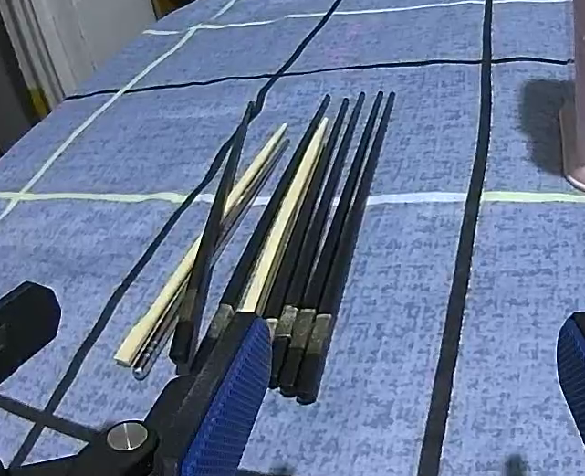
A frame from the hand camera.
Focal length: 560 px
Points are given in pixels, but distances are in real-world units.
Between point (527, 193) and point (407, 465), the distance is 14.9cm.
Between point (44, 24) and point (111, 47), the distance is 21.3cm.
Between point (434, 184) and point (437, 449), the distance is 14.9cm.
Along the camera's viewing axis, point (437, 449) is 17.1cm out.
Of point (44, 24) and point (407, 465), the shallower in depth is point (407, 465).
